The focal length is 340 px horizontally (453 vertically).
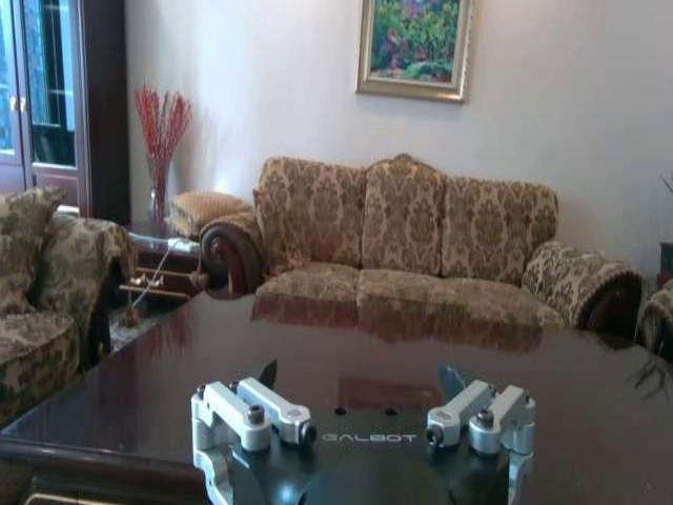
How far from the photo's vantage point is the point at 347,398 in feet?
2.61

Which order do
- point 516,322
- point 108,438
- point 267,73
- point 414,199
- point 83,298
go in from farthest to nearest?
point 267,73 > point 414,199 > point 516,322 > point 83,298 > point 108,438

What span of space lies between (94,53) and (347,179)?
1.85 m

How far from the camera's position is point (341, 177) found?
238.9cm

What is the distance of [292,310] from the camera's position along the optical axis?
4.318ft

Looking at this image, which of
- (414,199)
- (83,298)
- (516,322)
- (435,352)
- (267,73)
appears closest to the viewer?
(435,352)

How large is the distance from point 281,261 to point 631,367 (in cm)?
157.8

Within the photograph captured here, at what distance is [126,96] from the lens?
266.5 cm

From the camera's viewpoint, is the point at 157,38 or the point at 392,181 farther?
the point at 157,38

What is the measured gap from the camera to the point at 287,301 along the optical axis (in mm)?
1411

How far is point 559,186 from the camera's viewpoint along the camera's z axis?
255.0cm

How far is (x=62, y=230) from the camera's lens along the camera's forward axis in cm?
133.3

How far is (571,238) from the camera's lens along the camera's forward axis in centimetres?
256.1

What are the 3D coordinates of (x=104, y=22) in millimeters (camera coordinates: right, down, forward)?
(-1673, -1228, 2409)

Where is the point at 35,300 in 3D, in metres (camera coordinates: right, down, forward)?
(-1.136, 0.128, 1.263)

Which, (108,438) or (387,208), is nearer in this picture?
(108,438)

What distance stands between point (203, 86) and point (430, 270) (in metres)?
2.02

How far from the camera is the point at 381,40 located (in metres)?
2.52

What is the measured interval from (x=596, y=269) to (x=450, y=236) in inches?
32.63

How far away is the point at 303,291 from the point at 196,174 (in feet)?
4.91

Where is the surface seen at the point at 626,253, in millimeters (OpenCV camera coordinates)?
(2121, -8, 2534)

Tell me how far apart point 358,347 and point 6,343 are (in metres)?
1.04
